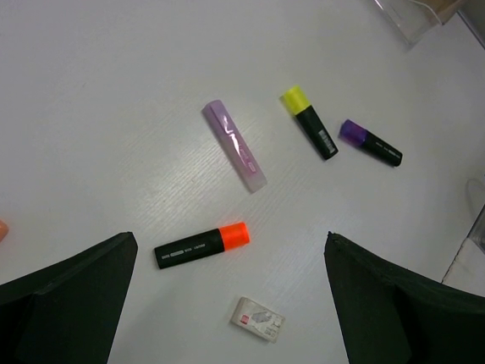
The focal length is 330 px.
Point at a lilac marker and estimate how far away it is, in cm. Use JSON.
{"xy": [215, 112], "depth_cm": 39.1}
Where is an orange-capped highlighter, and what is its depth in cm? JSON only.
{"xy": [224, 239], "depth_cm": 36.7}
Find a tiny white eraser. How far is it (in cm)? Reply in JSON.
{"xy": [252, 317], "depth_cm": 36.9}
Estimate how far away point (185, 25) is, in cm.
40.4
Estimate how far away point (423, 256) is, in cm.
48.3
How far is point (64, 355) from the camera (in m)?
0.092
